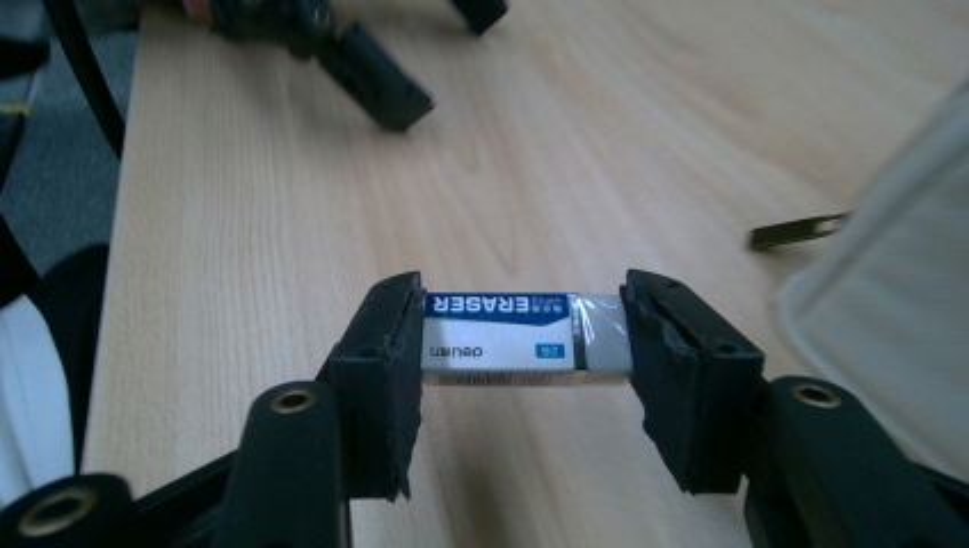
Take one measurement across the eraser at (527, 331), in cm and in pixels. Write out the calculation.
True size: about 1.7 cm
Edges: (527, 293), (527, 384)
Size in the image = 384 - 293 = 91 px
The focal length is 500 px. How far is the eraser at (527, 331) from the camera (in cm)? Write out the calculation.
Distance from the camera = focal length * true size / size in the image = 500 * 1.7 / 91 = 9.3 cm
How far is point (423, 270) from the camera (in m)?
0.162
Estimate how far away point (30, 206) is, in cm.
83.1
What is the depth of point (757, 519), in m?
0.068
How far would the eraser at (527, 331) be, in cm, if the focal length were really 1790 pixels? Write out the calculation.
Distance from the camera = focal length * true size / size in the image = 1790 * 1.7 / 91 = 33.4 cm
